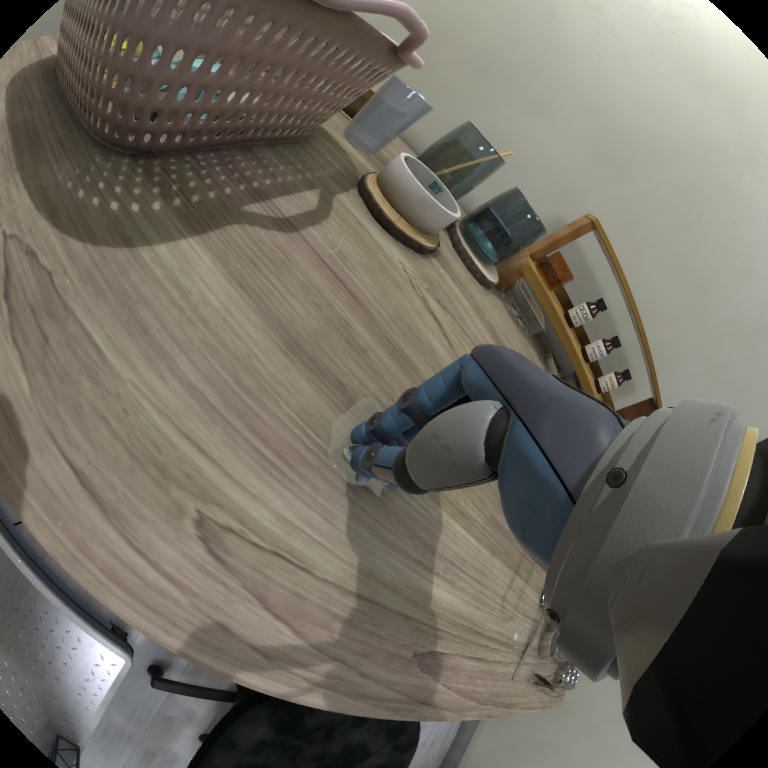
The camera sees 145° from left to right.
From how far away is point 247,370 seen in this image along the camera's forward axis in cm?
13.0

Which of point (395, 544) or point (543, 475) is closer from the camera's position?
point (543, 475)

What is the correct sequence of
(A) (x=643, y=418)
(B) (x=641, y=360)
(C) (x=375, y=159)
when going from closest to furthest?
(A) (x=643, y=418), (C) (x=375, y=159), (B) (x=641, y=360)

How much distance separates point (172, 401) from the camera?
3.99 inches

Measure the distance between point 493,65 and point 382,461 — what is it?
2.230 feet

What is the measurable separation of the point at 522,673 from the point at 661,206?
77.0 cm

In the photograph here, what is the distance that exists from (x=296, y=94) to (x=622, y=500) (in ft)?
0.881

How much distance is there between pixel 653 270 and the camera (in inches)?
16.55

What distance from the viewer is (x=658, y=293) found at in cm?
44.0

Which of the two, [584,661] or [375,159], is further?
[375,159]

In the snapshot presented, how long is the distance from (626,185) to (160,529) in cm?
74.2

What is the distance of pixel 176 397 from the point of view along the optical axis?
4.06 inches

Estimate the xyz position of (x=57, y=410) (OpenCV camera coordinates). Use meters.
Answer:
(-0.120, 0.010, 0.064)

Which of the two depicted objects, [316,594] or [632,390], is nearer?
[316,594]

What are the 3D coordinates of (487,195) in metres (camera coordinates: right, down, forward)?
(0.205, -0.373, 0.496)

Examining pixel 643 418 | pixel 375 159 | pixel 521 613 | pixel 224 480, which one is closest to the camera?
pixel 643 418

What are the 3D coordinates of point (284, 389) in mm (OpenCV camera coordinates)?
(-48, 3, 141)

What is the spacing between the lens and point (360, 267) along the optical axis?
0.712ft

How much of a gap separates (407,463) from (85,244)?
0.176 m

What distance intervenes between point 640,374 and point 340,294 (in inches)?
29.98

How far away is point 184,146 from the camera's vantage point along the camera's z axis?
126mm

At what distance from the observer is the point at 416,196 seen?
0.835ft

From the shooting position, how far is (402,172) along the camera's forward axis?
24.7 centimetres
